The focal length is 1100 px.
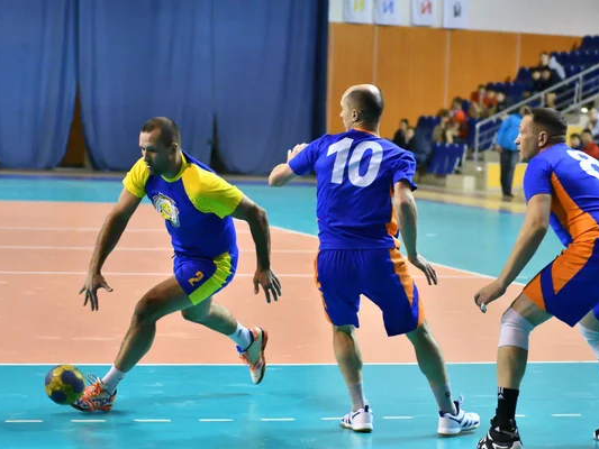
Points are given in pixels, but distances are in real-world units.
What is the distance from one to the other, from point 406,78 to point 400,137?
5.20m

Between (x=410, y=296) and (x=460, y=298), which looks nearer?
(x=410, y=296)

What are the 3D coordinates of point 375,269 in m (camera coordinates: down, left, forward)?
(0.22, -0.36, 5.25)

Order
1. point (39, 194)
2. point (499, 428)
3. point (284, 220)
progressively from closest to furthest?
point (499, 428), point (284, 220), point (39, 194)

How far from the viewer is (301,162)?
17.9ft

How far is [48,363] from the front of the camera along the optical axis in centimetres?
688

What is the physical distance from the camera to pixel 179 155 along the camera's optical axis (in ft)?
18.9

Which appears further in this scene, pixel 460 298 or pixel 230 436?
pixel 460 298

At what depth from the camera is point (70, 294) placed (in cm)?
957

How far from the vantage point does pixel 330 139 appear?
216 inches

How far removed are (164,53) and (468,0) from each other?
8549mm

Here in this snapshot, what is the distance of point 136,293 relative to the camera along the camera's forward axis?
31.8 feet

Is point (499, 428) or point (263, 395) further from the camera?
point (263, 395)

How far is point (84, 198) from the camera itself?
20020 millimetres

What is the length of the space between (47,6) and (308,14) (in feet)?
22.5

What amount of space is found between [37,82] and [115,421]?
23.9 metres

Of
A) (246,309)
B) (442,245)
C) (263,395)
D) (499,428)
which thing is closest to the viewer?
(499,428)

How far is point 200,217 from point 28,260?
6194mm

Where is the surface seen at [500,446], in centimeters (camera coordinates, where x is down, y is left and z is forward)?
(101, -91, 498)

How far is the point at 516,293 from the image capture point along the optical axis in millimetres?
10225

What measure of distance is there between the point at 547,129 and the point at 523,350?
1.05 metres

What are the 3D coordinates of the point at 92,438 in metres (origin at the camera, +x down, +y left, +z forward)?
(1.01, 0.98, 5.21)

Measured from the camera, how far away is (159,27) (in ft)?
94.5
